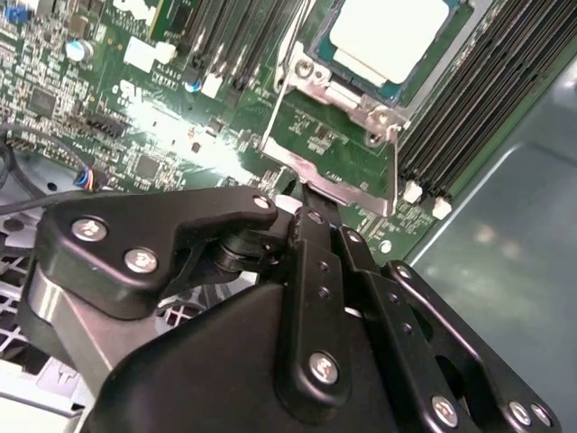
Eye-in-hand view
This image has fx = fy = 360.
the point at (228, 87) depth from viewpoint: 6.4 inches
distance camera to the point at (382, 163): 7.8 inches
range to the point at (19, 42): 6.6 inches
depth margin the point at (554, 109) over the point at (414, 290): 2.5 inches
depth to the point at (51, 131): 7.3 inches
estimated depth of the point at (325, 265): 3.7 inches
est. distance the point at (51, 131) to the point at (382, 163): 7.0 inches
